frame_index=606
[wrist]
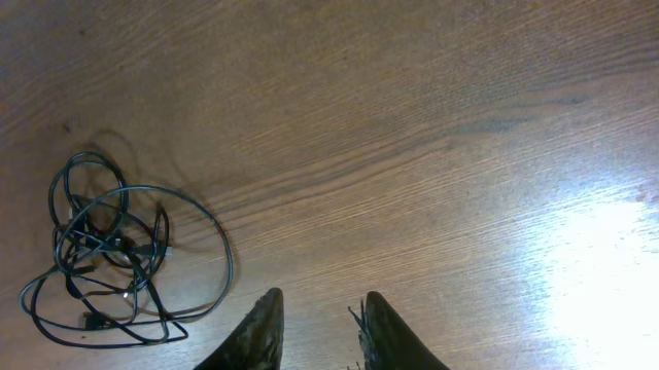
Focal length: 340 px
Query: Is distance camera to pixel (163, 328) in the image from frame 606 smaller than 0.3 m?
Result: Nope.
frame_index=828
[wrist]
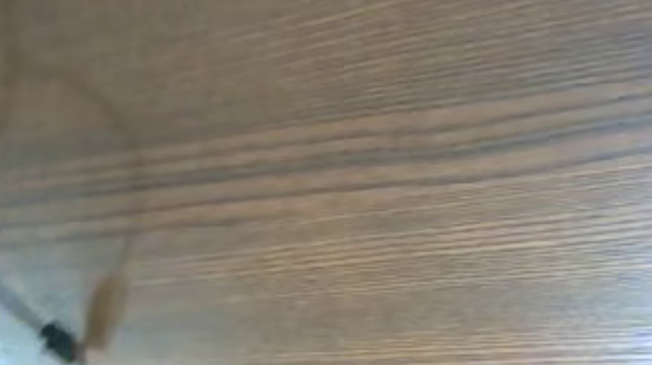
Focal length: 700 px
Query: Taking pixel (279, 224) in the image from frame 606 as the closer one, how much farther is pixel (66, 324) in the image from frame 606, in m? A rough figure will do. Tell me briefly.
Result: 0.09 m.
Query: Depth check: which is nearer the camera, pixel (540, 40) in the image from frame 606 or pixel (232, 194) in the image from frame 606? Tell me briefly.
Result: Pixel (540, 40) in the image from frame 606 is closest.
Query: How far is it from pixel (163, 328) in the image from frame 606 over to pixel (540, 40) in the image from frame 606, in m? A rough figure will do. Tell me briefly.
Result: About 0.45 m.
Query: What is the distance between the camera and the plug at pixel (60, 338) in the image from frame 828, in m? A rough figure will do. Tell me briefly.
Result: The camera is 0.32 m from the plug at pixel (60, 338) in the image from frame 828.
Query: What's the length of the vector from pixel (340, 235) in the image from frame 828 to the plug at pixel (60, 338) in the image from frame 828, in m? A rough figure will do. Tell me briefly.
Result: Approximately 0.15 m.
